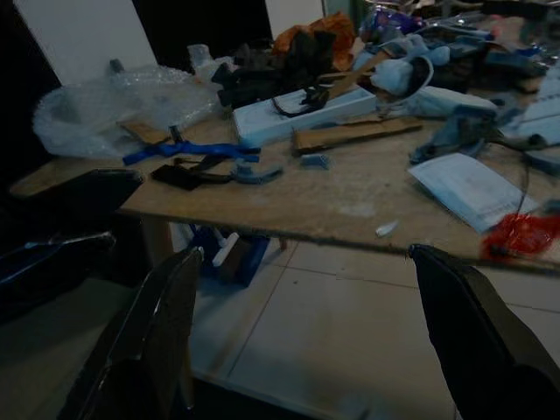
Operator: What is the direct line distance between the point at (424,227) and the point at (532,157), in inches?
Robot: Roughly 5.2 inches in a straight line.
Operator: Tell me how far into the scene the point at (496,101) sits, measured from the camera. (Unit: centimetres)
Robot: About 39.5 centimetres from the camera.
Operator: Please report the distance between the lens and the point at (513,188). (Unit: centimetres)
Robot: Roughly 28.5 centimetres from the viewpoint.
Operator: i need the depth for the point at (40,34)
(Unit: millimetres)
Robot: Its depth is about 905 millimetres.
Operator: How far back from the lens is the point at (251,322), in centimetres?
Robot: About 113.3 centimetres.
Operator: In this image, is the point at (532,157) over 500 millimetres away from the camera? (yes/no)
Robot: No.
